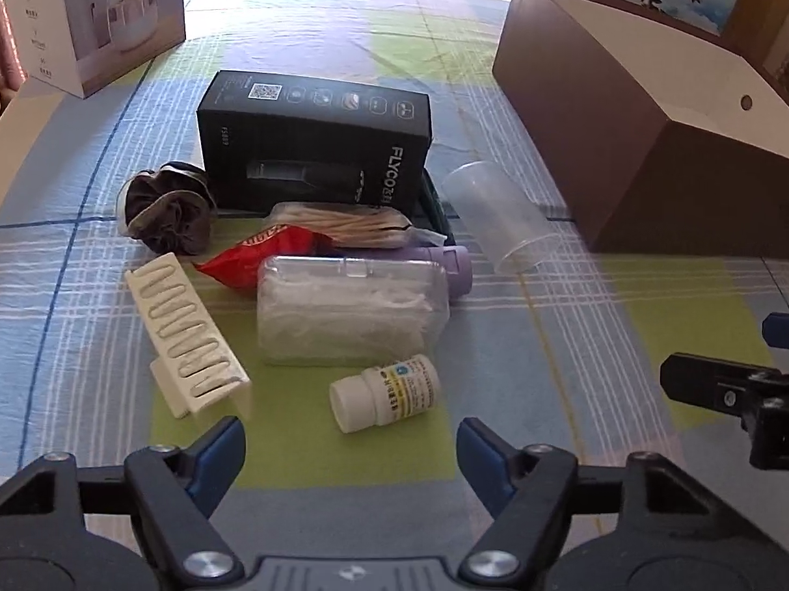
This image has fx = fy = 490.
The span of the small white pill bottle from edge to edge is 2.6 cm.
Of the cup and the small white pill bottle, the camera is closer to the small white pill bottle.
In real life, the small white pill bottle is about 5.1 cm long.
